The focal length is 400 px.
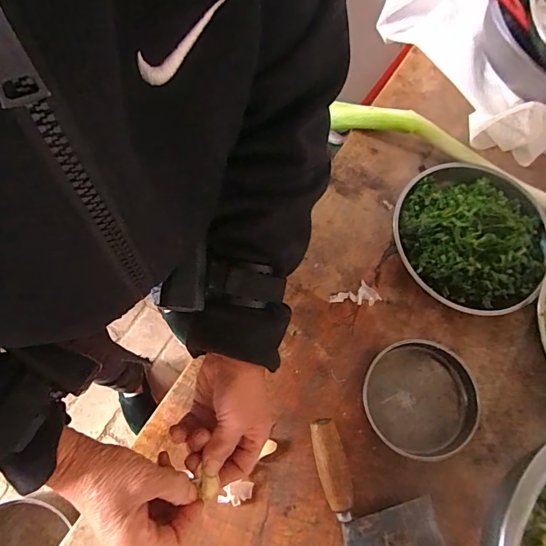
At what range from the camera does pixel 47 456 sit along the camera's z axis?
25.7 cm

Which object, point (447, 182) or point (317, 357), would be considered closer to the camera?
point (317, 357)

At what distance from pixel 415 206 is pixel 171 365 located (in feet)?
2.705

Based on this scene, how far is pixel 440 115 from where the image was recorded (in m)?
0.617

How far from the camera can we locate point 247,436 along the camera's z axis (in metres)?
0.335

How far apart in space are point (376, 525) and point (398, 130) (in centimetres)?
49.2

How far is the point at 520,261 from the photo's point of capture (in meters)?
0.520

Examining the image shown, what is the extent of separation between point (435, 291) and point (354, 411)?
0.175 meters

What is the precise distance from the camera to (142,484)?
273 mm

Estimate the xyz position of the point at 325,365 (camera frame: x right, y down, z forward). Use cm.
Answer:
(6.1, 11.1, 47.6)

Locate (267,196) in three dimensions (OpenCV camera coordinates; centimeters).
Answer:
(-0.5, -5.5, 30.2)

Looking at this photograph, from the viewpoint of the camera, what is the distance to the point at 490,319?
0.516 m

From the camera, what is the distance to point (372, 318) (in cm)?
50.3

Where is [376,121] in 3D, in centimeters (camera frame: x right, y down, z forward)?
(14.1, -20.8, 59.3)

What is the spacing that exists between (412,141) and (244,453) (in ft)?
1.547

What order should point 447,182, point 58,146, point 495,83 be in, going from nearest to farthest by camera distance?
1. point 58,146
2. point 447,182
3. point 495,83

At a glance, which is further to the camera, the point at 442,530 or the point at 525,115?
the point at 525,115

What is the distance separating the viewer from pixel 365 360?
0.481 metres

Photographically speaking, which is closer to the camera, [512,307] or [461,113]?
[512,307]

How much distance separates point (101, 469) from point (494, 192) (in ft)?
1.802

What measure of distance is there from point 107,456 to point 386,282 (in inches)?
14.96

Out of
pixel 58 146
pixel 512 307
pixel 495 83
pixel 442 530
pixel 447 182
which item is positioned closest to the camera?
pixel 58 146

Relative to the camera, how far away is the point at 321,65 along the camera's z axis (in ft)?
0.914
